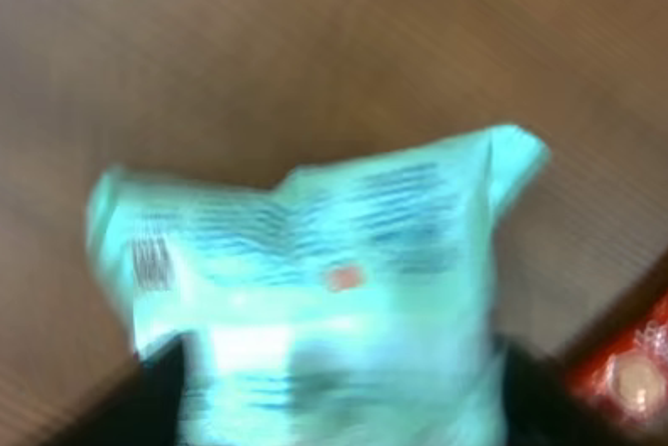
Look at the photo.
Robot, how far forward along the tool axis is the pale green packet from your fingertips?
Options: 3 cm | 5 cm | 2 cm | 7 cm
5 cm
